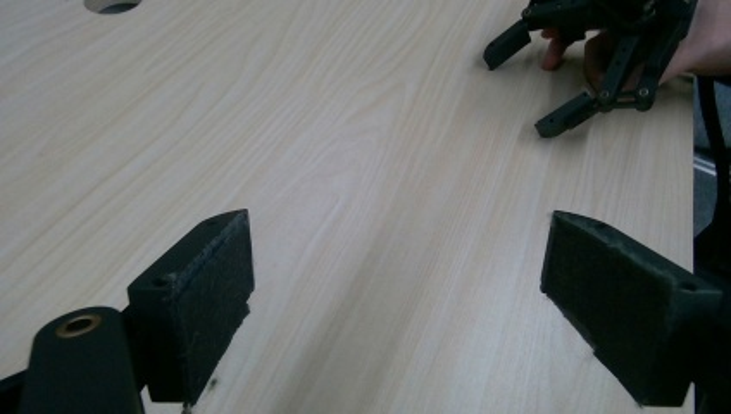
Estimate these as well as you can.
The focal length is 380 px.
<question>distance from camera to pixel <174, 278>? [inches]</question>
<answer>~2.6 in</answer>
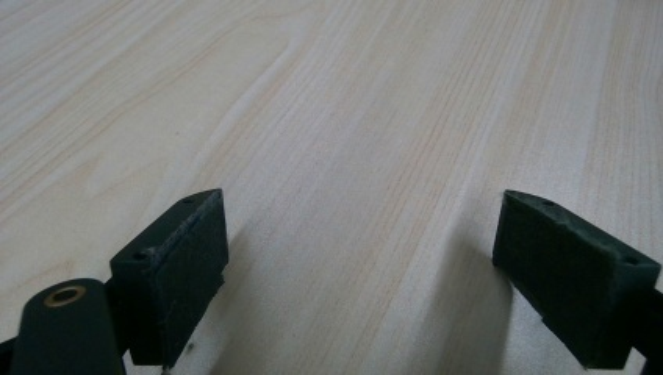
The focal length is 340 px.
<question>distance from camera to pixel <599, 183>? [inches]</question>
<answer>~4.5 in</answer>
